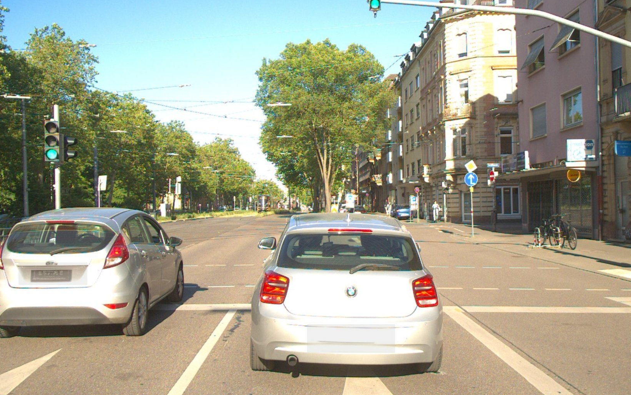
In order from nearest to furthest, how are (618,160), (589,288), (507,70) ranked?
(589,288)
(618,160)
(507,70)

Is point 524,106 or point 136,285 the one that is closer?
point 136,285

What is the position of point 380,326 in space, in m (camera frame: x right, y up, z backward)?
(0.52, -0.98, -4.97)

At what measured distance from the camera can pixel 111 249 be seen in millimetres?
6768

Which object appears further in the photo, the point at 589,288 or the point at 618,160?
the point at 618,160

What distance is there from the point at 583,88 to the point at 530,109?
20.5 feet

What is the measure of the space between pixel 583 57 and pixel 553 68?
3131 millimetres

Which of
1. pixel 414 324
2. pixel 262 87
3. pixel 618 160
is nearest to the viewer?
pixel 414 324

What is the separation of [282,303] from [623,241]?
812 inches

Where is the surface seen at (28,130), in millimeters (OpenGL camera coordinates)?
(-24224, 5364, -53352)

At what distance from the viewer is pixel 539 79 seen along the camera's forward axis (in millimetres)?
30600

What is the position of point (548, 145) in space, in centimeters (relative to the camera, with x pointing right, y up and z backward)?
(1119, 236, -2960)

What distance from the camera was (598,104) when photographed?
953 inches

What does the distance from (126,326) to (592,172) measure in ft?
73.7

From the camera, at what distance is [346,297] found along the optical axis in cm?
507

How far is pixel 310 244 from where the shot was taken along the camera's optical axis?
530cm

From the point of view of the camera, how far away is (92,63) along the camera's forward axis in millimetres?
59293

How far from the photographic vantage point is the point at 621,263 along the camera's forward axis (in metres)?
15.9

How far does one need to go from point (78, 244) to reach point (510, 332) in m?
5.49

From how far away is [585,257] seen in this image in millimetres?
17569

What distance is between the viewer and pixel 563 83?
90.8ft

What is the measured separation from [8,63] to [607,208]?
4128cm
